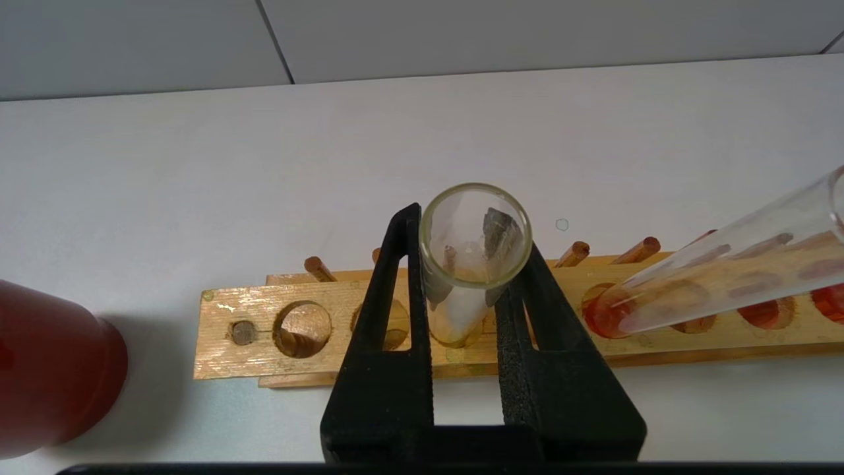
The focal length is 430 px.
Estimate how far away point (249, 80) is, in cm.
32.4
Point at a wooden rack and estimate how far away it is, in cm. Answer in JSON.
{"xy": [217, 342], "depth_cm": 16.4}
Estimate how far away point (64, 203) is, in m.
0.298
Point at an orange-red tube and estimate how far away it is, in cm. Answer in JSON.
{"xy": [725, 271], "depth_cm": 9.5}
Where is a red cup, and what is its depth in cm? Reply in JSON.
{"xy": [52, 376], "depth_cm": 19.2}
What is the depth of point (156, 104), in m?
0.330
